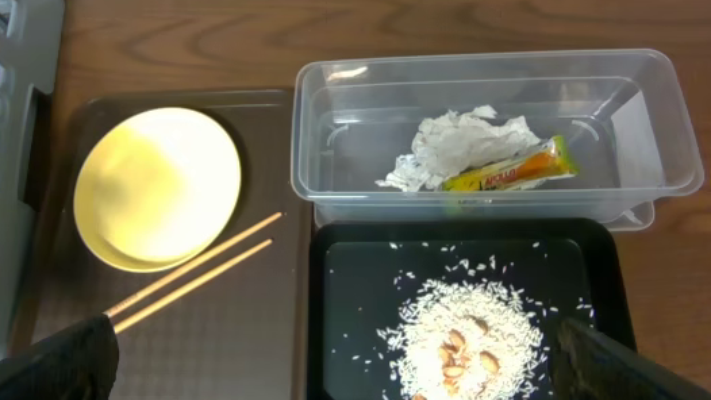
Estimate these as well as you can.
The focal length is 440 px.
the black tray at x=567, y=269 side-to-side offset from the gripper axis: Right by 223 mm
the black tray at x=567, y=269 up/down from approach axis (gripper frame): Down by 163 mm
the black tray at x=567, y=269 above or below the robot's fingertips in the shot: Above
